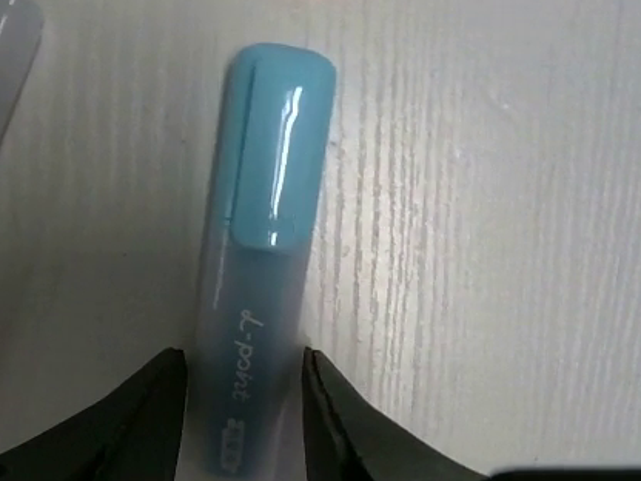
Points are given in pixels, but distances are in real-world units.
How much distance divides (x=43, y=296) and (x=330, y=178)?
7.6cm

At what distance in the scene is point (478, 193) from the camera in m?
0.15

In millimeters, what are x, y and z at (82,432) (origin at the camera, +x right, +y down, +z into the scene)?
(-36, 29, 87)

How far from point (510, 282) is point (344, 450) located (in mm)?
88

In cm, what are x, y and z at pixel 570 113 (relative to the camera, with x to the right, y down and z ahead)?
(6.2, -3.1, 15.8)

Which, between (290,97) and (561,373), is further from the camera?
(561,373)

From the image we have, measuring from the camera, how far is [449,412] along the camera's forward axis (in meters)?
0.16

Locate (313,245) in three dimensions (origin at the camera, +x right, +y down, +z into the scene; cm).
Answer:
(-0.2, 0.2, 15.0)

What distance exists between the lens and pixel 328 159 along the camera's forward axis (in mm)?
150

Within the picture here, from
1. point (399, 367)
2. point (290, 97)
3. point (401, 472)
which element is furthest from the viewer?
point (399, 367)

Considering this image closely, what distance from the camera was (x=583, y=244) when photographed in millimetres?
159

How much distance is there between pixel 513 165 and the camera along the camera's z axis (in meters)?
0.16

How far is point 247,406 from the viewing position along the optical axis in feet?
0.46

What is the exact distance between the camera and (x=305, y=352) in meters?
0.14

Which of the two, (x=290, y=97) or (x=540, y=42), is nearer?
(x=290, y=97)

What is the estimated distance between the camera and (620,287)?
16.1cm

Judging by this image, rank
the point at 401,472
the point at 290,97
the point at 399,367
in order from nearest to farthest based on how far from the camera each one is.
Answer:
the point at 401,472 < the point at 290,97 < the point at 399,367

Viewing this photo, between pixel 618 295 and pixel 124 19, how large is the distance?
0.14 metres

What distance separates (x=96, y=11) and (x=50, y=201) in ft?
0.15

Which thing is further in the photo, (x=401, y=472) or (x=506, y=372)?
(x=506, y=372)

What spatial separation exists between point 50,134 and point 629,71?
142mm

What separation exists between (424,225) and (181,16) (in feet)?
0.25

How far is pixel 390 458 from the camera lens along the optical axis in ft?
0.27
